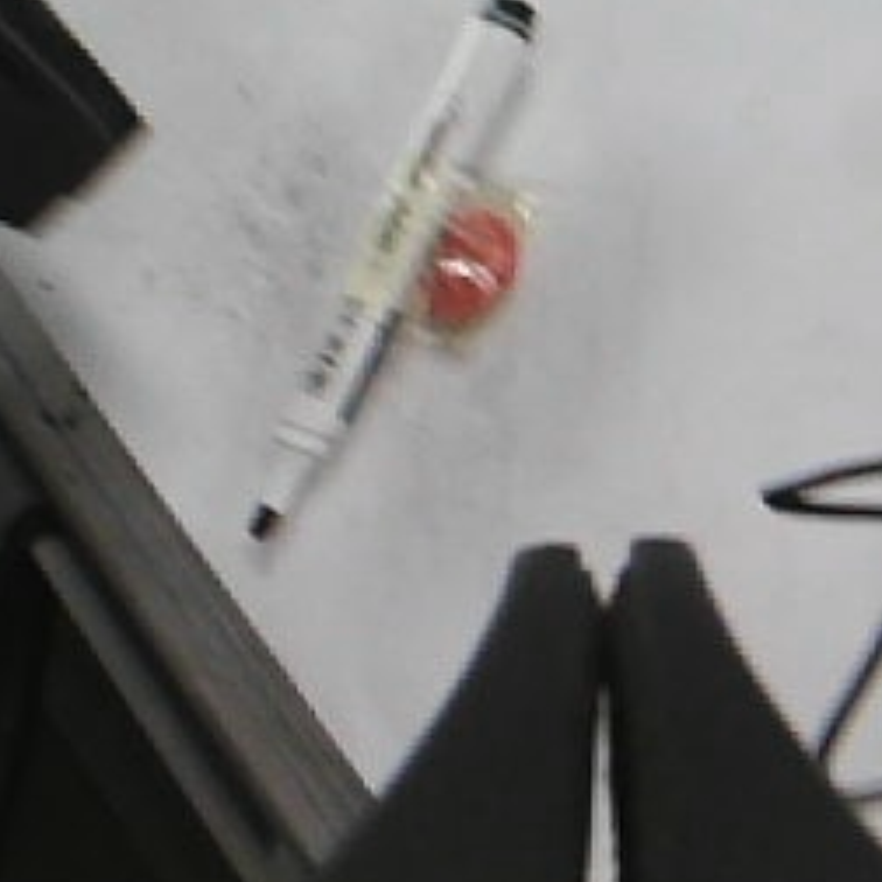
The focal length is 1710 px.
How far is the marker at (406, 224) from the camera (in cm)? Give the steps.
Real size ≈ 13.6 cm
Edges: (252, 534), (518, 2)
Size in the image = √((518 − 252)² + (534 − 2)²) = 595 px
Distance = focal length × real size ÷ size in the image = 1710 × 13.6 ÷ 595 = 39.1 cm
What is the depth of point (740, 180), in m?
0.388
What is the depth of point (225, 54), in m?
0.467
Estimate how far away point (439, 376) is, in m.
0.400
